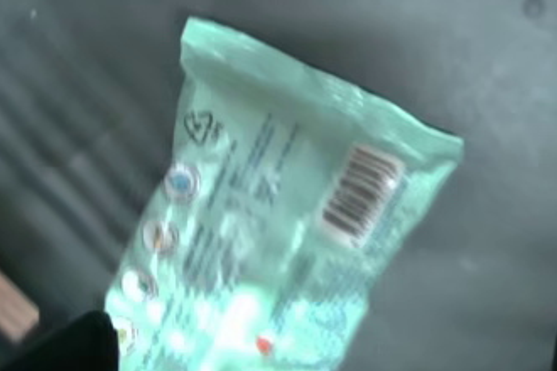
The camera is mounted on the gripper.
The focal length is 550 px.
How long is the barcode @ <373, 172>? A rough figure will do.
~1 inch
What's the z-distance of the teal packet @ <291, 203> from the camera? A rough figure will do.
~6 inches
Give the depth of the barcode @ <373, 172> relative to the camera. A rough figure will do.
~6 inches
